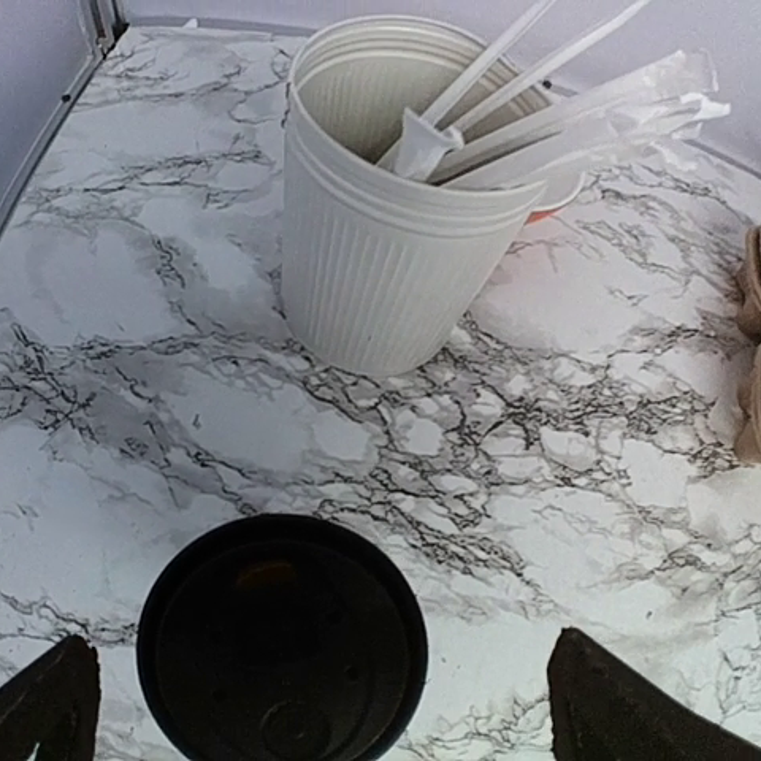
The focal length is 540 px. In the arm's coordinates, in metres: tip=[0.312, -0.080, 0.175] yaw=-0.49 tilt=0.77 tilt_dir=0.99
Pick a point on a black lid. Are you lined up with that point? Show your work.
Black lid: at (279, 642)
Spot straight below the gripper: (309, 639)
Offset right in the image ~ -0.008 m
Offset up in the image ~ -0.001 m
Image right, in the arm's axes = (cos(yaw), sin(yaw)) = (cos(-0.49), sin(-0.49)) = (0.882, -0.471)
Image up, in the arm's axes = (-sin(yaw), cos(yaw)) = (0.471, 0.882)
Move = offset right * image right + offset up * image up = -0.008 * (0.882, -0.471) + (-0.001) * (0.471, 0.882) = (-0.008, 0.003) m
New position = tip + move = (0.312, -0.080) + (-0.008, 0.003) = (0.304, -0.077) m
Length of the move = sqrt((-0.008)**2 + 0.003**2) = 0.009 m
Lined up (within 0.02 m)? 0.009 < 0.02, so yes
